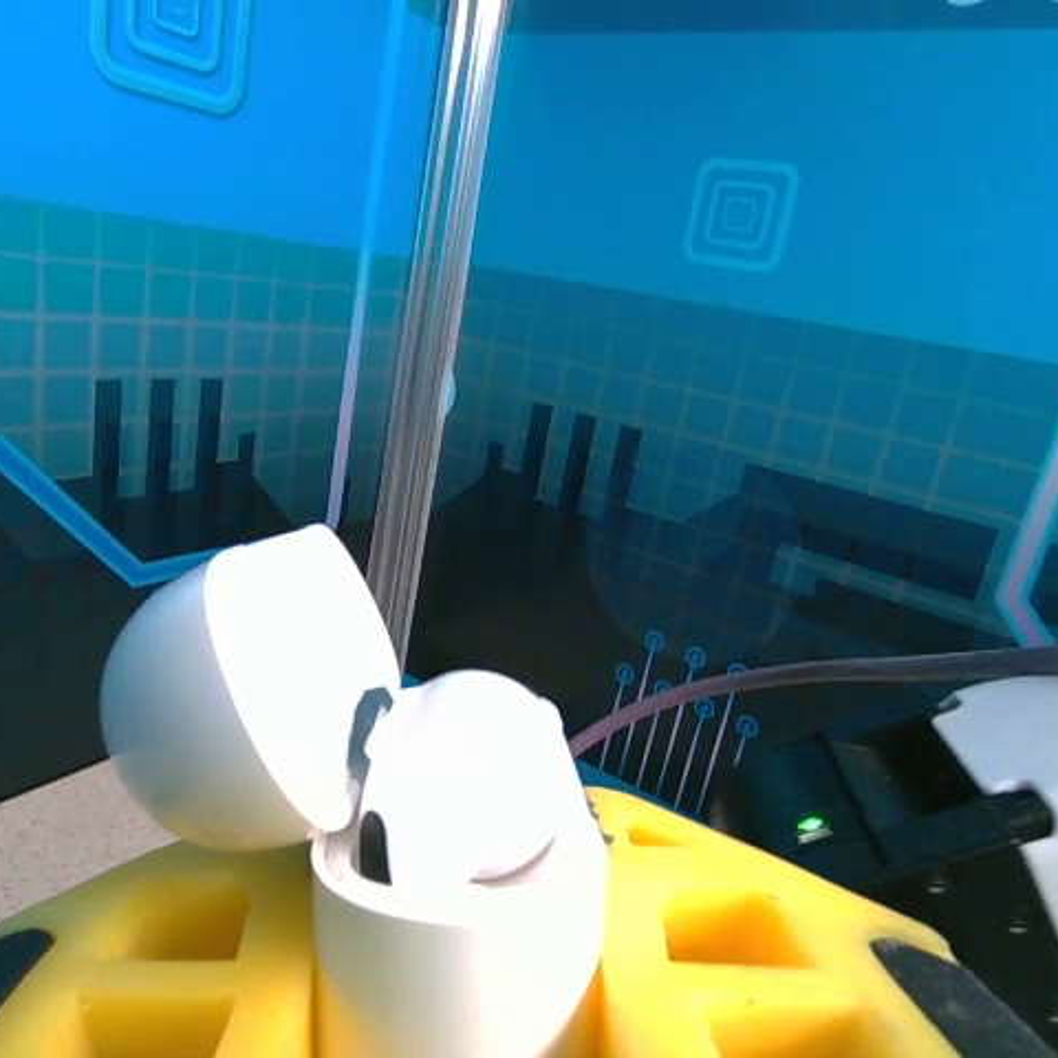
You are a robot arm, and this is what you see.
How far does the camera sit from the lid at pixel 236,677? I'd say 6.8 cm.
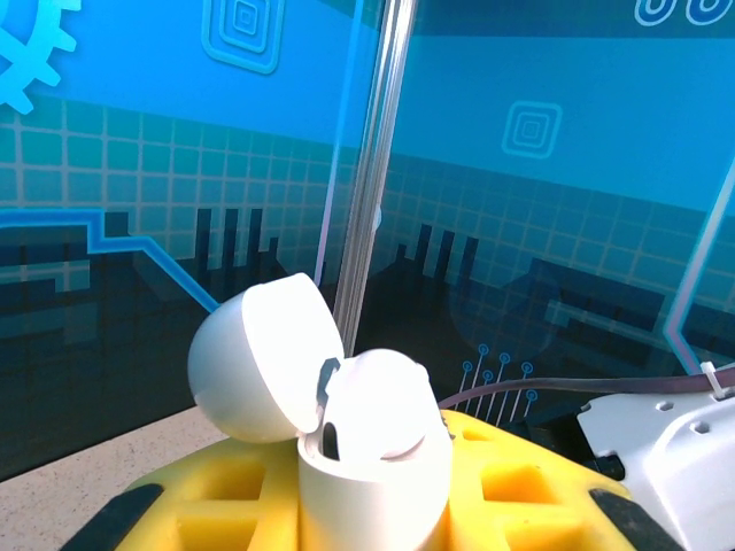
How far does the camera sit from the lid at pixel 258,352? I'd say 5.4 cm.
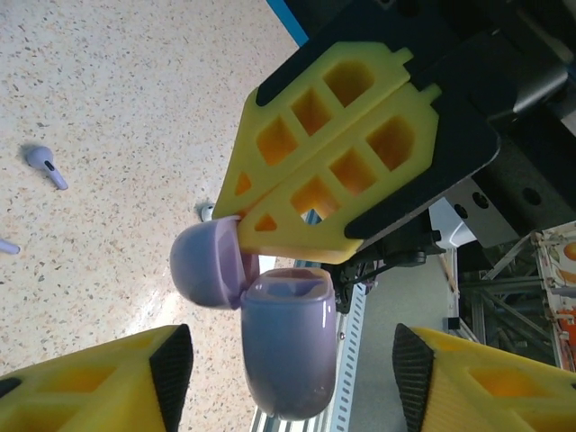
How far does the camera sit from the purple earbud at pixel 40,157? I'd say 23.7 cm.
